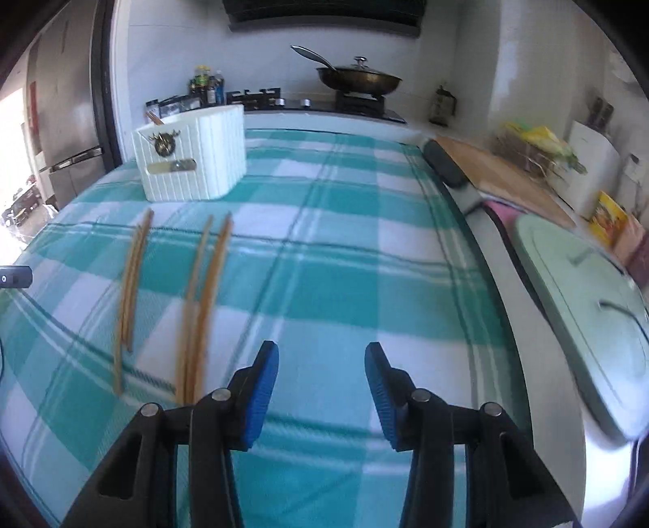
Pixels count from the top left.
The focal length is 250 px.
Q1. what depth is pixel [299, 431] at
I need it in cm. No need to be exact. Reply in plain English.
A1. Approximately 13 centimeters.

Q2. Which lies at the greater depth: pixel [153, 98] or pixel [473, 331]? Reply in plain English.
A2. Pixel [153, 98].

Q3. Along the viewing direction, how far away is pixel [376, 363] (cm)? No need to be exact. Reply in plain English.
A3. About 10 centimeters.

Q4. Please determine how far apart pixel [153, 98] and pixel [473, 331] are. I need it in cm. No need to be exact. Reply in plain English.
A4. Looks like 126 centimeters.

Q5. What's the z-distance of pixel [220, 353] from the camera (cm)? No need to be exact. Reply in plain English.
A5. Depth: 17 centimeters.

Q6. What's the camera depth reading for pixel [228, 184] (cm)? No need to be exact. Reply in plain English.
A6. 33 centimeters from the camera.

Q7. What is the true 3D distance from pixel [228, 184] to pixel [531, 303] (cm)? No need to be exact. Reply in plain English.
A7. Close to 39 centimeters.

